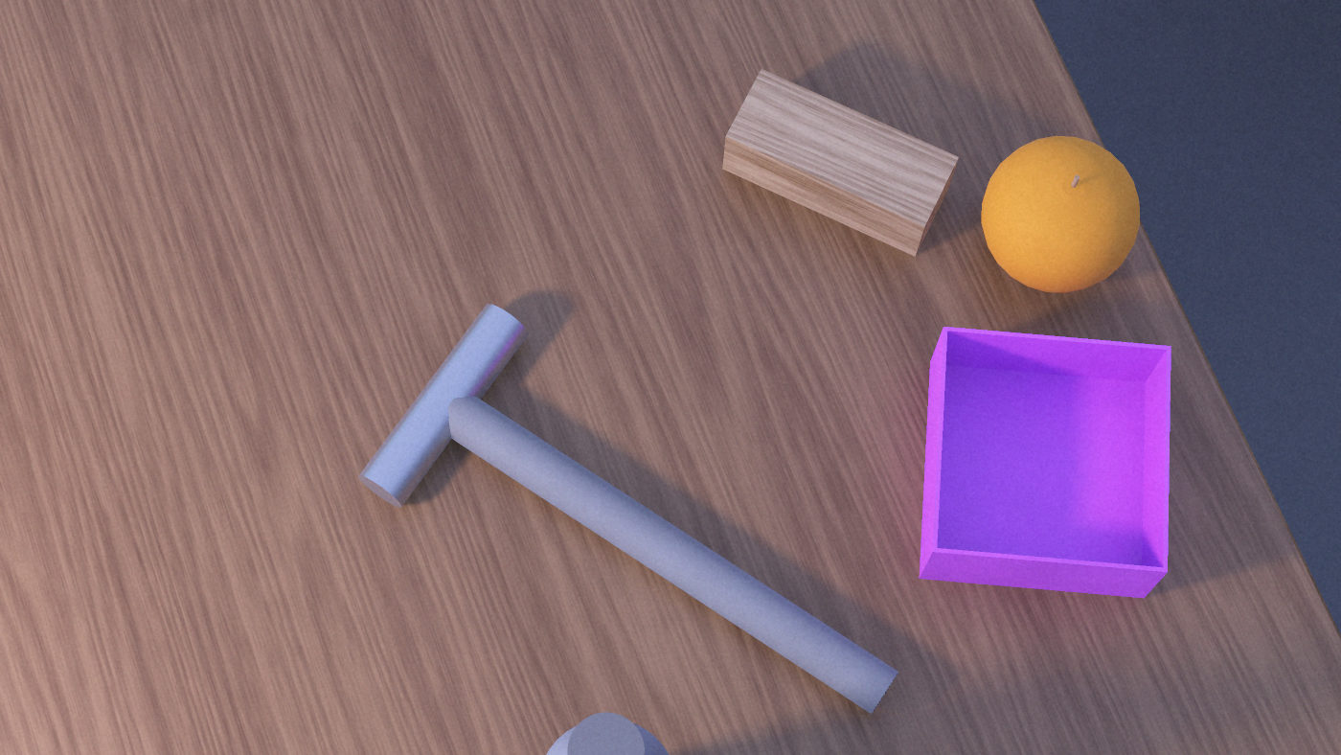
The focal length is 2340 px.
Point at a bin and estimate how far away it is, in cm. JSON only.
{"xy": [1047, 463], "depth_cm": 118.9}
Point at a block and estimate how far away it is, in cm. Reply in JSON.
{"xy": [838, 162], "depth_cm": 119.9}
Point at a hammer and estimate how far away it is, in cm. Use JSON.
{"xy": [602, 508], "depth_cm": 115.4}
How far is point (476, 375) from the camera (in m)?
1.176
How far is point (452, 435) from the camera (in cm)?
117.3
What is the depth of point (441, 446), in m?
1.170
